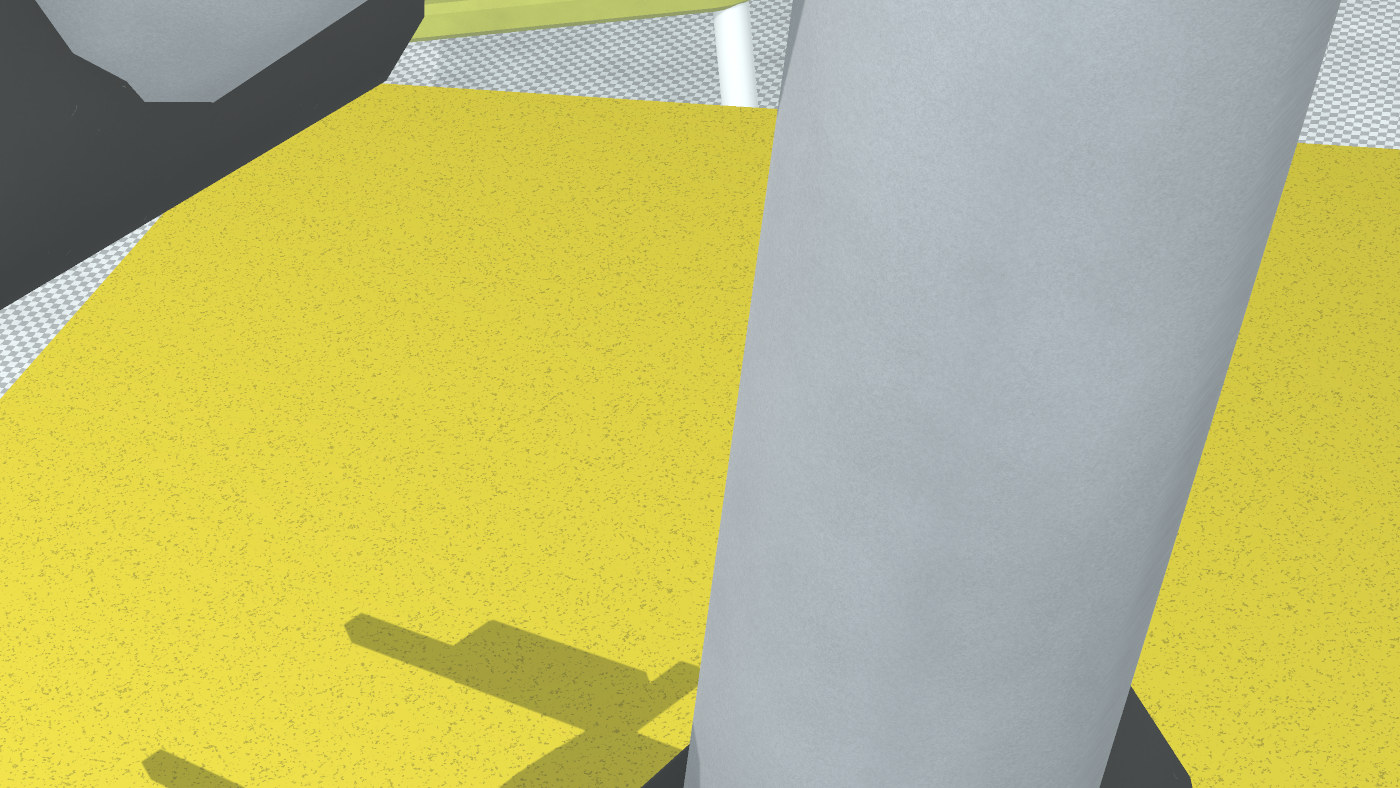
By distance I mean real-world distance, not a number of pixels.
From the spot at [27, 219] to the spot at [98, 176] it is 15 mm.
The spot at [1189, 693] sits 808 mm from the camera.
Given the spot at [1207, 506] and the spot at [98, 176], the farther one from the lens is the spot at [1207, 506].
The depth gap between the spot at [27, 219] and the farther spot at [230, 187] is 687 mm.
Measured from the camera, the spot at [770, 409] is 413 mm away.
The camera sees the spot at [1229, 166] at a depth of 362 mm.
